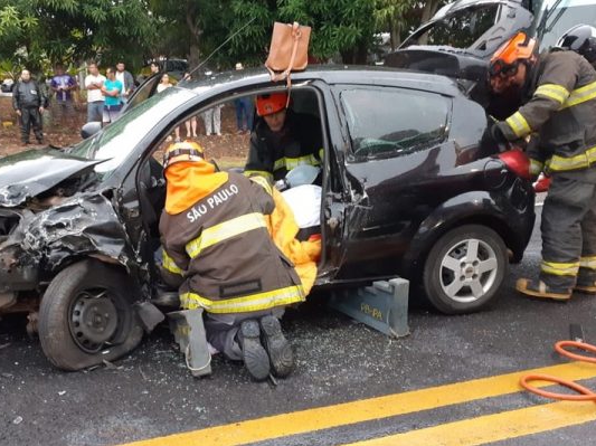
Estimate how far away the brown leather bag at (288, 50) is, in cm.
402.7
